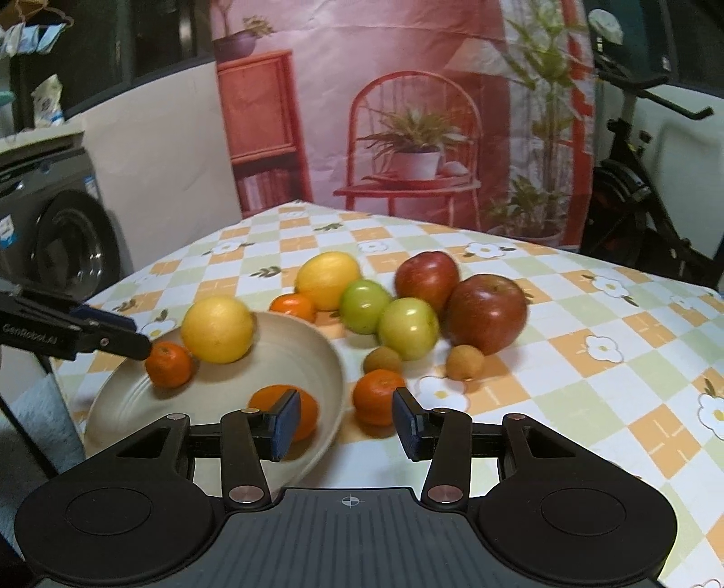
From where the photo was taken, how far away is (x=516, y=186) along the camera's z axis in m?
0.963

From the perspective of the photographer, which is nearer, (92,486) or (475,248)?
(92,486)

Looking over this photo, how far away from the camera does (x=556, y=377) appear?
21.9 centimetres

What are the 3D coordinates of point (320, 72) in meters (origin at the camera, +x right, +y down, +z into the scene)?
(-0.070, -0.649, 0.725)

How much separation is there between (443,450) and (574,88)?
1.314m

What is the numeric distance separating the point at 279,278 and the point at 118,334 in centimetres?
23.5

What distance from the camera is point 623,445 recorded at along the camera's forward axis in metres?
0.154

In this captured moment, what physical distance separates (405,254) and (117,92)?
53.76 inches

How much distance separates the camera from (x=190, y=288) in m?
0.405

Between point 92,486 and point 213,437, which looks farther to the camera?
point 213,437

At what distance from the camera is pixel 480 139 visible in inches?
34.36

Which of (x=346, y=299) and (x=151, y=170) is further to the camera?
(x=151, y=170)

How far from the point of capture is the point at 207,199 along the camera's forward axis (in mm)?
1145

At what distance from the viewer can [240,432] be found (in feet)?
0.272

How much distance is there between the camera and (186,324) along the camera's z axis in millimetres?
244

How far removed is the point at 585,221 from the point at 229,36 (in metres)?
1.395

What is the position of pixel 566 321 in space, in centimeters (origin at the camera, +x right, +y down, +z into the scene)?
(21.1, 0.5, 27.5)

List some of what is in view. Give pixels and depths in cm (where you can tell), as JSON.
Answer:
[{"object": "plated tangerine", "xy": [307, 414]}, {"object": "cloth", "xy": [343, 456], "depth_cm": 19.2}]
